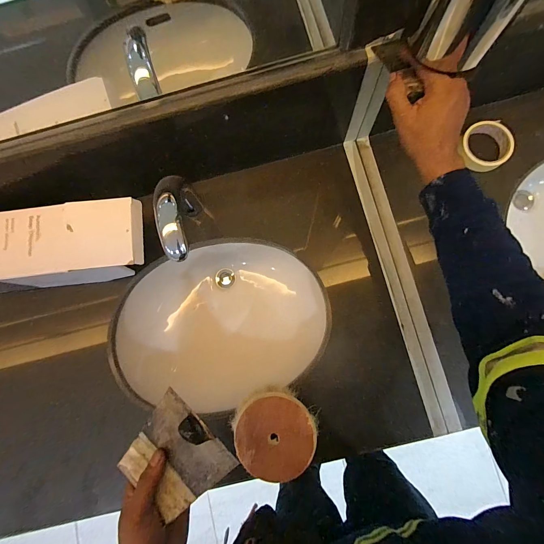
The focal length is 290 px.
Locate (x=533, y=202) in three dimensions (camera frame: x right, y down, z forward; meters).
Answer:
(0.688, -0.182, 0.769)

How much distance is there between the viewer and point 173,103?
53.6 centimetres

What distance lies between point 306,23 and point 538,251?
0.80 meters

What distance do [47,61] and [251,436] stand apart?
1.27 m

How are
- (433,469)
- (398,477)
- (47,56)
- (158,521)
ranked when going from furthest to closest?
(433,469) → (47,56) → (398,477) → (158,521)

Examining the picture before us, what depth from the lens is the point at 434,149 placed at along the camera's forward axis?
37.7 centimetres

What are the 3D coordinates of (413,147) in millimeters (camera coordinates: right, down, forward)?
(188, -165, 387)

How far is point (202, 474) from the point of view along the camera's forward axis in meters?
0.32

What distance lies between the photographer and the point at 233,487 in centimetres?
128.8

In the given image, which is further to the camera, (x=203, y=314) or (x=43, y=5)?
(x=43, y=5)

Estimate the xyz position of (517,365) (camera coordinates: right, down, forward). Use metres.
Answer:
(0.240, 0.091, 0.285)

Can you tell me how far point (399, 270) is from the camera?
1.855 ft

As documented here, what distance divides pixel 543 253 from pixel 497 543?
0.74 metres

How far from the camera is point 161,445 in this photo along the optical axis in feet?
1.07

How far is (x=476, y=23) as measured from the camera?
0.31 meters

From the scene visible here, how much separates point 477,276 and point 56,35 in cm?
133.2

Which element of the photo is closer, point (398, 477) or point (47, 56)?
point (398, 477)

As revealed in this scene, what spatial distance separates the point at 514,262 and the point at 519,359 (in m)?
0.12

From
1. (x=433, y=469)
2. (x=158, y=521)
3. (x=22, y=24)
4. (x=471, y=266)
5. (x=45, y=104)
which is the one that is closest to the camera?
(x=158, y=521)

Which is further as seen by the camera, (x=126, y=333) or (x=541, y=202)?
(x=541, y=202)

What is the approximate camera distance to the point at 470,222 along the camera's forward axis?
0.36 meters

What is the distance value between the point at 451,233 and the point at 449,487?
125.6cm

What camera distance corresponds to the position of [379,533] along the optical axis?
13.64 inches
